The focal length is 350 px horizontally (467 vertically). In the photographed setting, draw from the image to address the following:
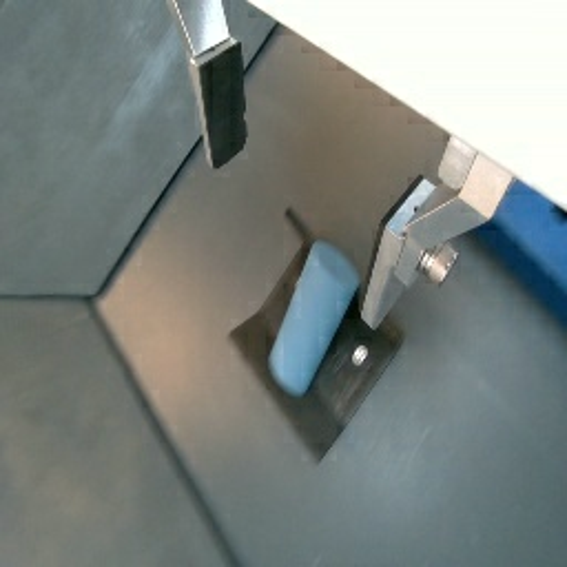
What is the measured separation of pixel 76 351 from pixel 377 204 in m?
0.355

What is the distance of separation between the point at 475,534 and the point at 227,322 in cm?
26.5

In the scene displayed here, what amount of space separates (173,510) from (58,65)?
0.363m

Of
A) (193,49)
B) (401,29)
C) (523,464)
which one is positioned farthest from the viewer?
(523,464)

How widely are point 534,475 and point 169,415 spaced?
0.341m

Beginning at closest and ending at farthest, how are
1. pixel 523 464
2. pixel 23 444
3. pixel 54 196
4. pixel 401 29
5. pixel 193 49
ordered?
pixel 401 29 < pixel 193 49 < pixel 523 464 < pixel 23 444 < pixel 54 196

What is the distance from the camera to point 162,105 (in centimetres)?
39.2

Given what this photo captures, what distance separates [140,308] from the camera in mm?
411

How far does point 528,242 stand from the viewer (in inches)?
9.96

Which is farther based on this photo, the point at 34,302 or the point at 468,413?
the point at 34,302

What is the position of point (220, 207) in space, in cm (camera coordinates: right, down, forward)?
(-6.5, -6.6, 39.6)

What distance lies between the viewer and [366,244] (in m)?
0.339

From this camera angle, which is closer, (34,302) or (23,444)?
(23,444)

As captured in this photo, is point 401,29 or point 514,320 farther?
point 514,320

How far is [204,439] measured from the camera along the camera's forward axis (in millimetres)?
363

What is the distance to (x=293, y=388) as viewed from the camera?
309mm

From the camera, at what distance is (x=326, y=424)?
31.0 cm

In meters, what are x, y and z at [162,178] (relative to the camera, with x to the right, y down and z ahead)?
(-0.137, -0.094, 0.412)

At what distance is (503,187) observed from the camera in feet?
0.269

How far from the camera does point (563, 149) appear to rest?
0.203 feet

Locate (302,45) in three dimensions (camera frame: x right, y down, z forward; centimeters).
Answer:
(2.9, -20.4, 39.3)

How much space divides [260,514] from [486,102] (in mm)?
336

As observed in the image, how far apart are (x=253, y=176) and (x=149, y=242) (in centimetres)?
14.3
